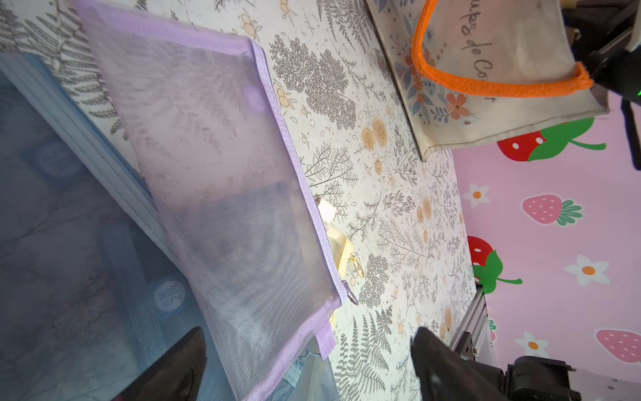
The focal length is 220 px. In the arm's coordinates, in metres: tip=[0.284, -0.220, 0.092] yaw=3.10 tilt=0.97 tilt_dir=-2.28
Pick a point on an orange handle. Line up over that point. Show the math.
Orange handle: at (464, 85)
Going straight down, the gripper lands at: (235, 309)
Gap right in the image ≈ 0.217 m
Gap up in the image ≈ 0.221 m
Image right, in the arm's axes = (cos(yaw), sin(yaw)) = (cos(3.10), sin(3.10)) = (-0.999, 0.042)
Image up, in the arm's axes = (-sin(yaw), cos(yaw)) = (-0.042, -0.999)
Move = gap right * image right + gap up * image up = 0.217 * (-0.999, 0.042) + 0.221 * (-0.042, -0.999) = (-0.226, -0.212) m
Goal = tip + move = (0.284, -0.220) + (-0.226, -0.212) = (0.058, -0.432) m
Length of the move = sqrt((-0.226)^2 + (-0.212)^2) = 0.310 m
Lined up before moving (within 0.02 m)? 0.310 >= 0.02, so no
